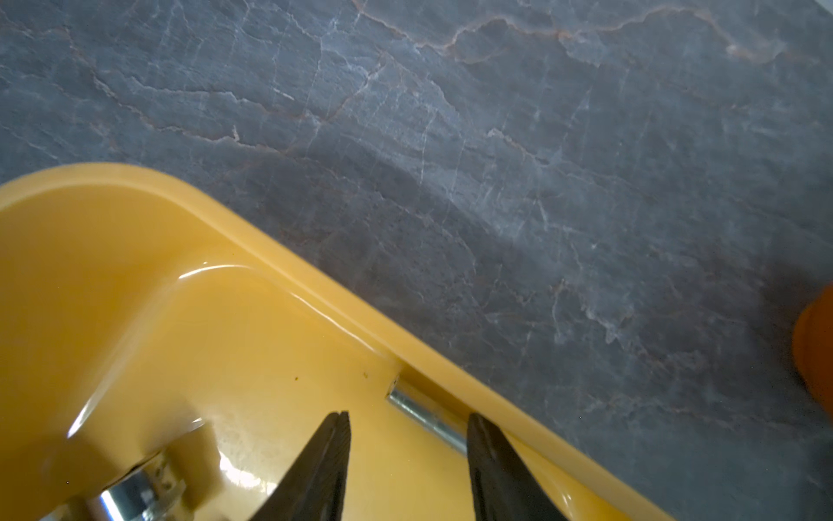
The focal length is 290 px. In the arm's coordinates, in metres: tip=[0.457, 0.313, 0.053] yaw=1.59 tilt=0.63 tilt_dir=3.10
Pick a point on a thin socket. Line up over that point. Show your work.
Thin socket: pixel (423, 417)
Where the gripper would land: (405, 398)
Offset right in the picture ≈ 0.008 m
Offset up in the picture ≈ -0.008 m
Picture right, in the arm's axes = (cos(yaw), sin(yaw)) = (cos(1.59), sin(1.59)) = (-0.019, 1.000)
Picture up, in the arm's axes = (-sin(yaw), cos(yaw)) = (-1.000, -0.019)
Move = offset right × picture right + offset up × picture up = 0.008 × (-0.019, 1.000) + (-0.008) × (-1.000, -0.019) = (0.008, 0.008) m
New position = tip + move = (0.457, 0.313) + (0.008, 0.008) = (0.465, 0.321) m
Length of the move = √(0.008² + 0.008²) = 0.011 m
Lined up before moving (within 0.02 m)? 0.011 < 0.02, so yes
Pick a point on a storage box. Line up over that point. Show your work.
Storage box: pixel (135, 316)
Where the gripper would land: (405, 398)
Offset right in the picture ≈ -0.117 m
Offset up in the picture ≈ 0.030 m
Picture right, in the arm's axes = (cos(yaw), sin(yaw)) = (cos(1.59), sin(1.59)) = (-0.019, 1.000)
Picture up, in the arm's axes = (-sin(yaw), cos(yaw)) = (-1.000, -0.019)
Move = offset right × picture right + offset up × picture up = -0.117 × (-0.019, 1.000) + 0.030 × (-1.000, -0.019) = (-0.028, -0.118) m
New position = tip + move = (0.457, 0.313) + (-0.028, -0.118) = (0.429, 0.195) m
Length of the move = √((-0.028)² + (-0.118)²) = 0.121 m
Lined up before moving (within 0.02 m)? 0.121 ≥ 0.02, so no
